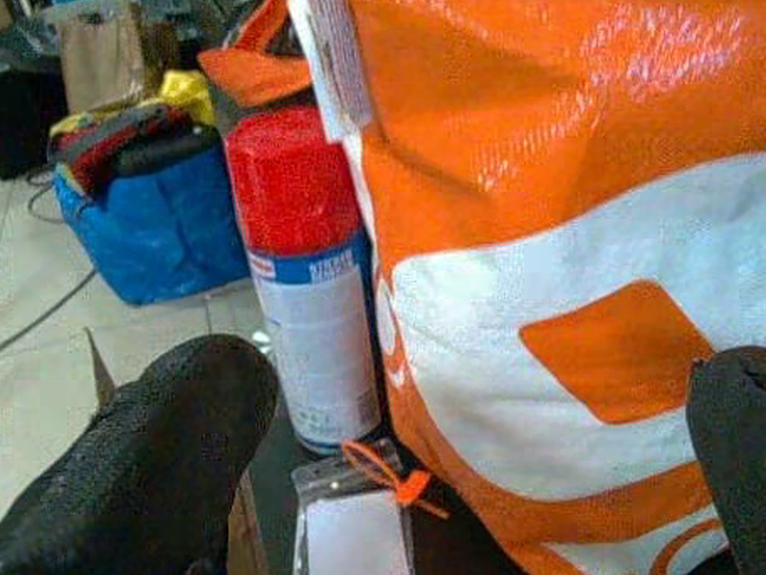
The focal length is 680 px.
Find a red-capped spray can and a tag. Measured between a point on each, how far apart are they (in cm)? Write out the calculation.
Red-capped spray can: pixel (308, 286), depth ≈ 33.8 cm
Tag: pixel (356, 562), depth ≈ 36.7 cm
Gap in the image plane ≈ 14.8 cm
Depth gap = 36.7 − 33.8 = 2.9 cm
Distance = √(gap in the image plane² + depth gap²) = √(14.8² + 2.9²) = 15.1 cm
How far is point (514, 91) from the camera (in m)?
0.20
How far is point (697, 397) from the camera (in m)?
0.10
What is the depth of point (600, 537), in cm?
29.9
